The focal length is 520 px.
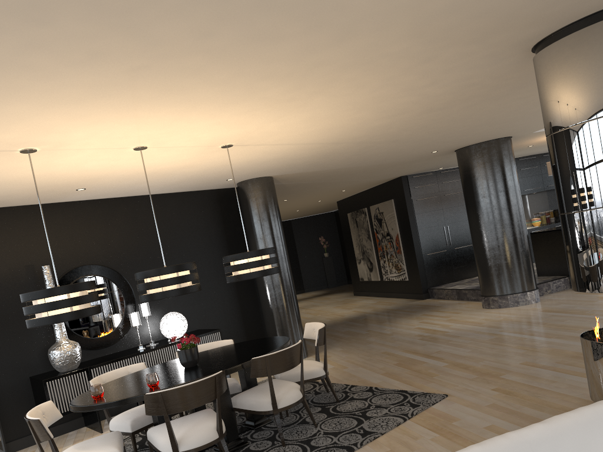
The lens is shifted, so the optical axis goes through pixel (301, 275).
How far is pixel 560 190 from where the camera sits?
3837 millimetres

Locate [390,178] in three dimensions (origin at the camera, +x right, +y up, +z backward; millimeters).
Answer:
(1947, 2121, -11343)

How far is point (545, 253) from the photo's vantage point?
9.60 m

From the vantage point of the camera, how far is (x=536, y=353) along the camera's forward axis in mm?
5652

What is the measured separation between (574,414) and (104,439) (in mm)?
3396

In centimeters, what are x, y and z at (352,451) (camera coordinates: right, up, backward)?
(39, -135, -398)

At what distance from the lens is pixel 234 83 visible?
3.36m

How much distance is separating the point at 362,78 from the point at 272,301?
169 inches

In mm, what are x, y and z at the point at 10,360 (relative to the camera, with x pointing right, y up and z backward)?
(-3280, -956, -5867)

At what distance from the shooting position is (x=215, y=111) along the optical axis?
389cm

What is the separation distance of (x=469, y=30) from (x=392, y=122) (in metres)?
2.29

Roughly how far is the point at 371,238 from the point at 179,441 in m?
9.88

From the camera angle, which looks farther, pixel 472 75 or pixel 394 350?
pixel 394 350

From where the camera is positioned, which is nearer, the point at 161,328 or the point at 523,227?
the point at 161,328

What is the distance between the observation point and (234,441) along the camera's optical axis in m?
4.50

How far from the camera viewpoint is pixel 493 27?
3.27 metres

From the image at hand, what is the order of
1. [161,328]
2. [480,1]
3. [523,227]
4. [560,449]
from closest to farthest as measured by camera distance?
1. [560,449]
2. [480,1]
3. [161,328]
4. [523,227]

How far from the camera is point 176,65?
2879 millimetres

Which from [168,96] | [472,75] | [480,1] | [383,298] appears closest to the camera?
[480,1]

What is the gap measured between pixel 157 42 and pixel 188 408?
2449mm

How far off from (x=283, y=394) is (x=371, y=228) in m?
9.06

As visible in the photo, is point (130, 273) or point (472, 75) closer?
point (472, 75)

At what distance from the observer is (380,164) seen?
870cm
